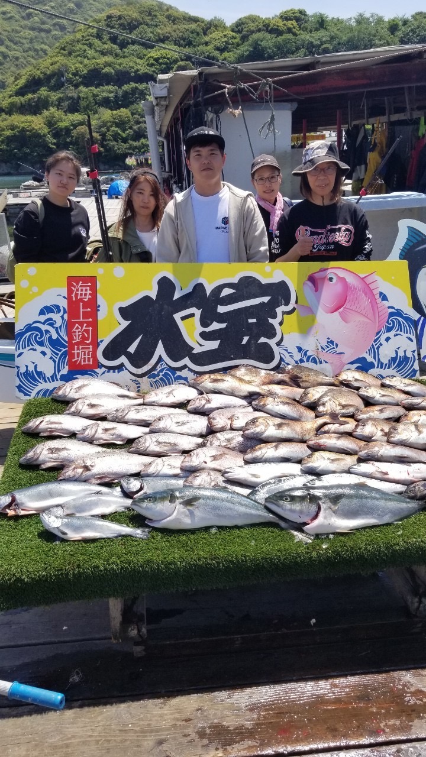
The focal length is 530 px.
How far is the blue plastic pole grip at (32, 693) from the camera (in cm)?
185.1
